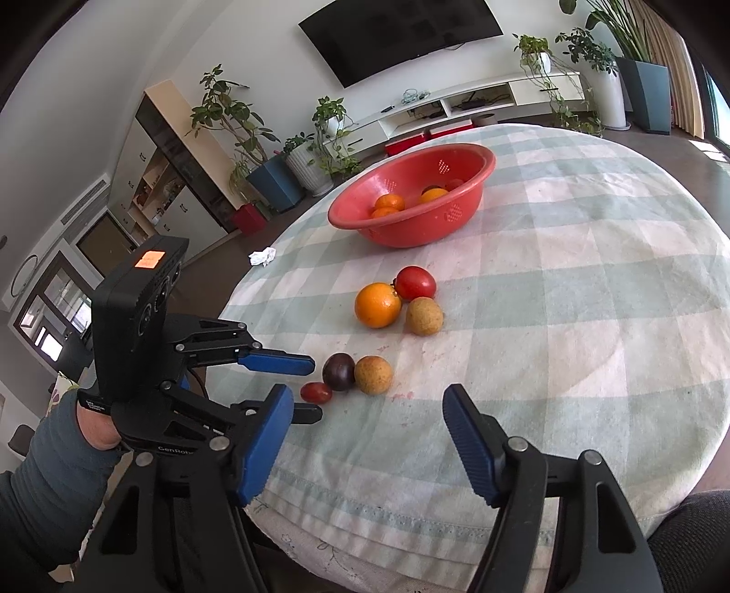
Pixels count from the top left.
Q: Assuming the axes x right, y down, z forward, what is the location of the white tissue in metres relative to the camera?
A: [-0.173, -0.104, 0.452]
